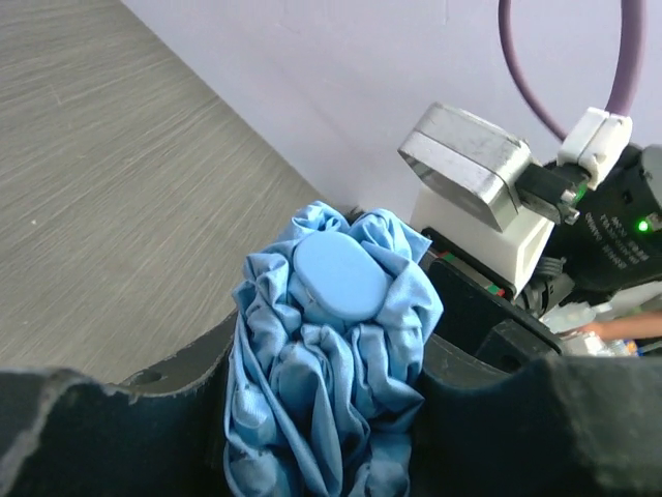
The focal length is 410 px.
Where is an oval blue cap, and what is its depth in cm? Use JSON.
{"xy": [343, 279], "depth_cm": 9.0}
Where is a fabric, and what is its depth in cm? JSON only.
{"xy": [323, 403], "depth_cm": 7.6}
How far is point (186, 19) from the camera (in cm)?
60.7
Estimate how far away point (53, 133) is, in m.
0.397
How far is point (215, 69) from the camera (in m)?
0.640
